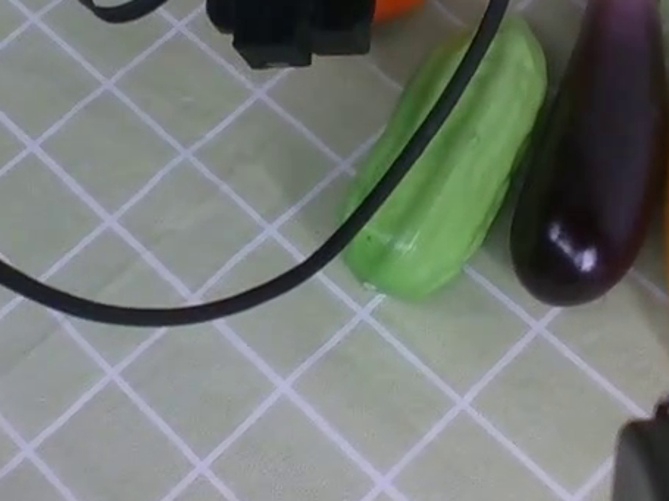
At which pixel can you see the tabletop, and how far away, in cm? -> (94,376), 47.5 cm
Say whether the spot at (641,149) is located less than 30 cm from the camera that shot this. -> No.
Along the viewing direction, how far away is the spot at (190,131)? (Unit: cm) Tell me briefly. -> The depth of the spot at (190,131) is 51.9 cm.
